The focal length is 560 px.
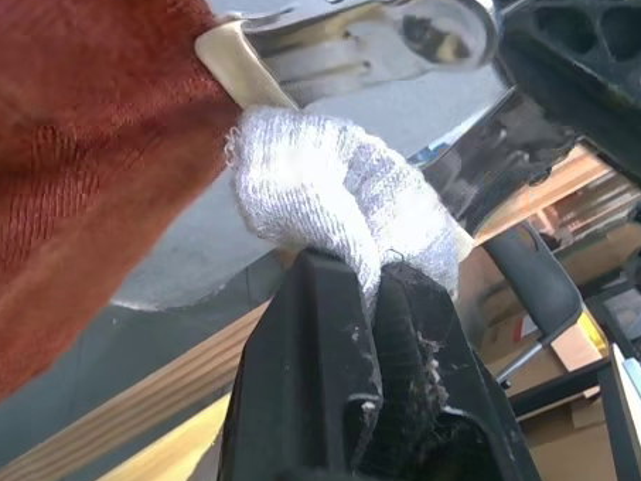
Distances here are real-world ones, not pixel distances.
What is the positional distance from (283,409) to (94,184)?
2.97 inches

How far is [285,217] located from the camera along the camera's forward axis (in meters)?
0.088

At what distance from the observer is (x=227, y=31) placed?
101mm

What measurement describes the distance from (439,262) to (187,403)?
389 millimetres

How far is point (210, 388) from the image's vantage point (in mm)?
442

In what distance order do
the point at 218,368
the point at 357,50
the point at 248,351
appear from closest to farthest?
the point at 248,351
the point at 357,50
the point at 218,368

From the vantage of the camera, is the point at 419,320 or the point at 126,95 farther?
the point at 126,95

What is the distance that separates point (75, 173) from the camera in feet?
0.361

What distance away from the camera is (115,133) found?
108mm

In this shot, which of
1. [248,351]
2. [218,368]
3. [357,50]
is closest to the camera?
[248,351]

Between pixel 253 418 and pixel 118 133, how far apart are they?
71 mm

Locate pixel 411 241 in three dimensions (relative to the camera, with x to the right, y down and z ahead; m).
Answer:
(0.015, 0.000, 0.096)

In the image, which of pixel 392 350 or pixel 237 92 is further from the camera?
pixel 237 92

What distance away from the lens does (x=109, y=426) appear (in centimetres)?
45.5

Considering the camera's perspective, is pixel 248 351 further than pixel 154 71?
No

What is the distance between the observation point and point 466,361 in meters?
0.070

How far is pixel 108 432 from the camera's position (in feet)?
1.489

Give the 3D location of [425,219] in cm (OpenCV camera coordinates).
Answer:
(1.8, -0.4, 9.7)

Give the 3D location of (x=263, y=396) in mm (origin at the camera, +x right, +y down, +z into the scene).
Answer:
(-6, 18, 63)

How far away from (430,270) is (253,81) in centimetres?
4.9

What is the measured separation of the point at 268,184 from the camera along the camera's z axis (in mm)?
89

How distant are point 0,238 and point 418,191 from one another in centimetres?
8.6
